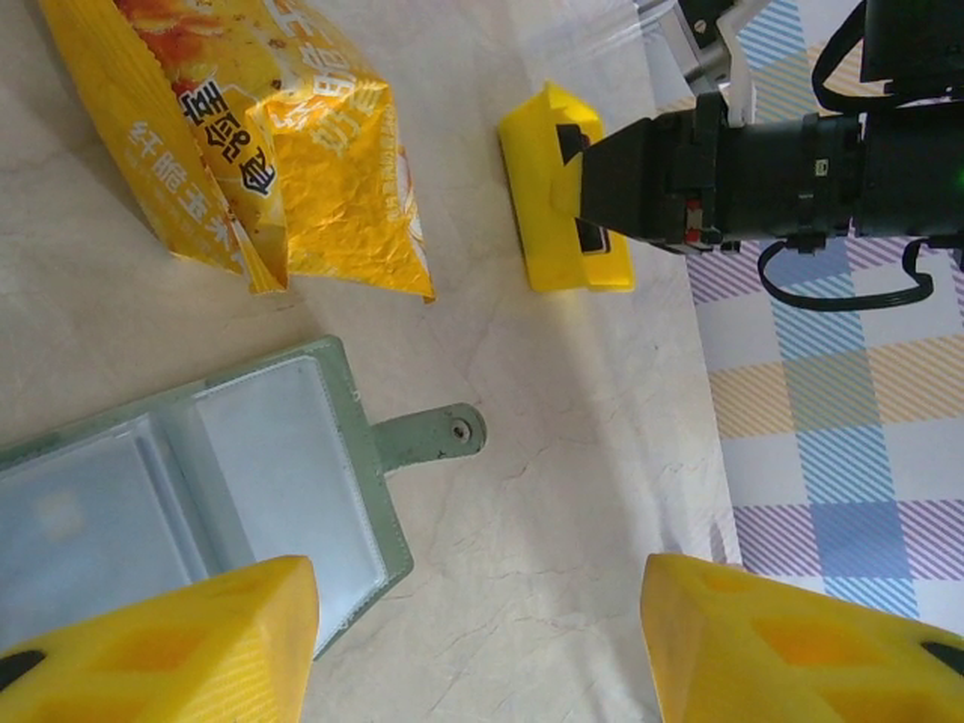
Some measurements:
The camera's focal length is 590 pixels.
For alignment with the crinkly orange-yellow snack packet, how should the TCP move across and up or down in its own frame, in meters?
left 0.056; up 0.063
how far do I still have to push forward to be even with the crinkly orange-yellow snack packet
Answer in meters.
0.086
